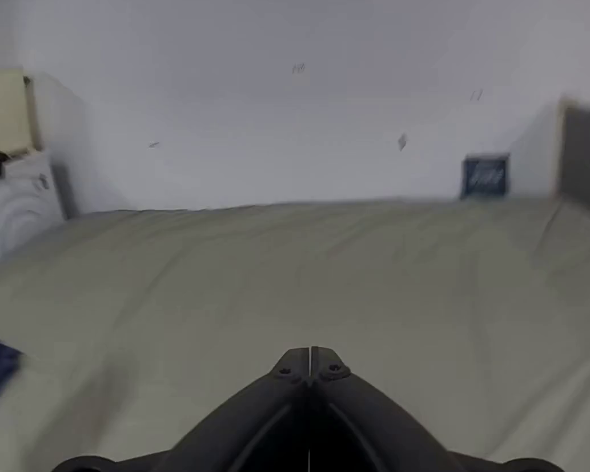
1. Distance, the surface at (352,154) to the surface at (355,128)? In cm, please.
Roughly 9.2 cm in a straight line.
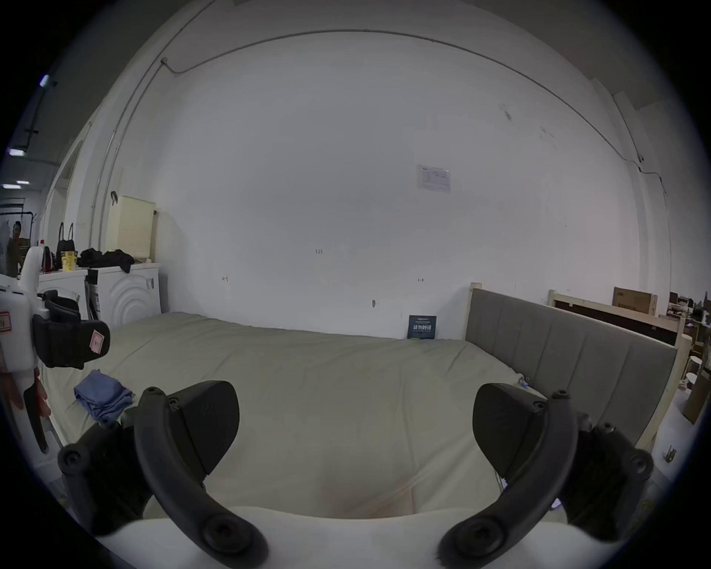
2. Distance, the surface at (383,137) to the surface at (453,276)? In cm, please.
Roughly 99.0 cm in a straight line.
